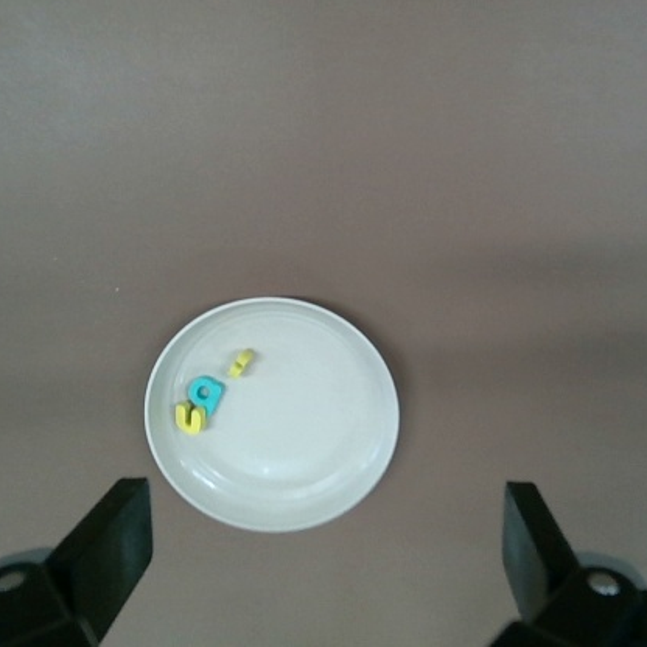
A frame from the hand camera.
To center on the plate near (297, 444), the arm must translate left.
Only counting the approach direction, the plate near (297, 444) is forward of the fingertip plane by 327mm.
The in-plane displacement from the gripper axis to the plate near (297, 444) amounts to 48mm to the left and 119mm down.
